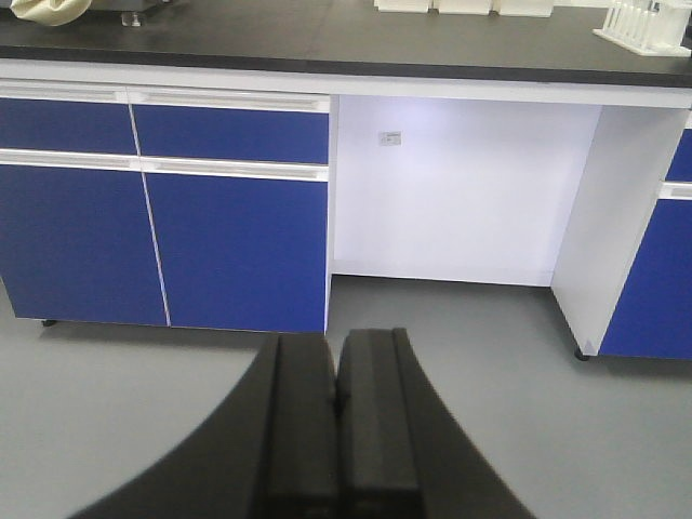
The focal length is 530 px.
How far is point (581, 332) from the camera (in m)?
1.332
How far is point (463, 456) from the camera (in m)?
0.076
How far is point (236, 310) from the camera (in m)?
1.275
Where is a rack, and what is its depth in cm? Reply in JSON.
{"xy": [647, 24], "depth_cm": 106.3}
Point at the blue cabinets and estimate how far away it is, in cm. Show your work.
Location: (233, 216)
Endpoints: (159, 249), (324, 257)
Size in pixels = sqrt((324 - 159)^2 + (257 - 249)^2) = 165 px
True size: about 37.0 cm
Distance = focal length * true size / size in pixels = 530 * 37.0 / 165 = 118.8 cm
